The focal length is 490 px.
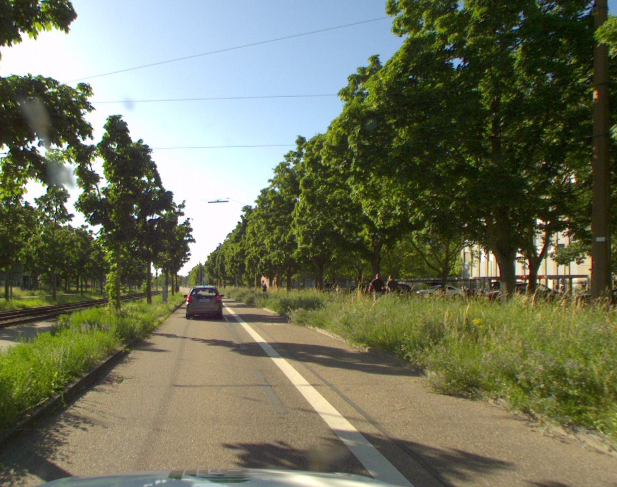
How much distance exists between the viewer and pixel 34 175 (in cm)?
862

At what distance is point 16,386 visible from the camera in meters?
4.66

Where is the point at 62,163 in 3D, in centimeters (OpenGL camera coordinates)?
(-507, 166, -945)

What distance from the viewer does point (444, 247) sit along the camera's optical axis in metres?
40.9

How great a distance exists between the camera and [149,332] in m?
14.8

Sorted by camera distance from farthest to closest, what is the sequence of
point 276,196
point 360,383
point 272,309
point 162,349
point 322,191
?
point 276,196
point 322,191
point 272,309
point 162,349
point 360,383

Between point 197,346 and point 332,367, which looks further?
point 197,346

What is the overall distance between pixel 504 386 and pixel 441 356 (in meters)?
2.15

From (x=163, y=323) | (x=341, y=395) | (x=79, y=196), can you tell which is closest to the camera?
(x=341, y=395)

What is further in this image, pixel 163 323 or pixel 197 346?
pixel 163 323

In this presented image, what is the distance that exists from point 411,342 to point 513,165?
13.1 meters

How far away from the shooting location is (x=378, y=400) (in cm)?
657

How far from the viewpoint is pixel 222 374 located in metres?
8.11

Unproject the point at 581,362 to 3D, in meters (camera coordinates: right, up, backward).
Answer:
(2.97, -1.36, -6.27)

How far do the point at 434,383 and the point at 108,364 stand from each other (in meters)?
5.75

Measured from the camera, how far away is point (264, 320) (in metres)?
20.9

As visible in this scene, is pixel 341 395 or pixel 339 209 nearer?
pixel 341 395

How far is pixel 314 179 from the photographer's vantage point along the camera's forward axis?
31.7 m

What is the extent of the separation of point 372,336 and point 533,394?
5944 millimetres

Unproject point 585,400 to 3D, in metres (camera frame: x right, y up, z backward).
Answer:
(2.81, -1.65, -5.82)

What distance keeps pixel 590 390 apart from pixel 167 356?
7490mm

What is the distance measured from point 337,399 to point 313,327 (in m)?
10.4

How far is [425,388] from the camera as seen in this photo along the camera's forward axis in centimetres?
737
